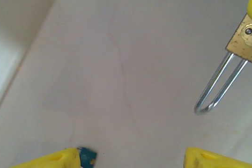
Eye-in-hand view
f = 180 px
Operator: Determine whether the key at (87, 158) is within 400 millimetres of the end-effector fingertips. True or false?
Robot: True.
